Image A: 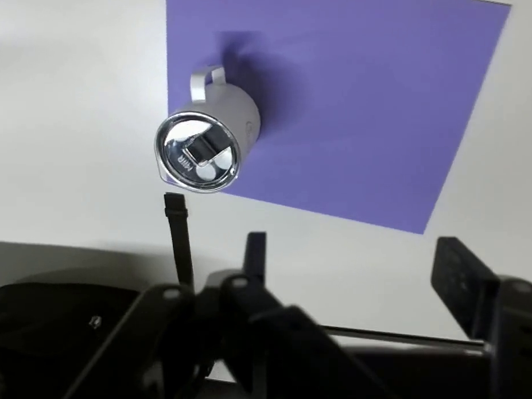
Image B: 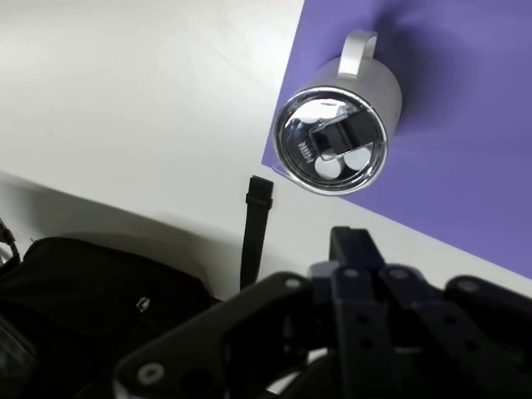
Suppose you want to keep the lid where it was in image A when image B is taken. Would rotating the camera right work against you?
No

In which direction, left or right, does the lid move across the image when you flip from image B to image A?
Left

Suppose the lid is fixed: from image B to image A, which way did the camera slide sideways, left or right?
Right

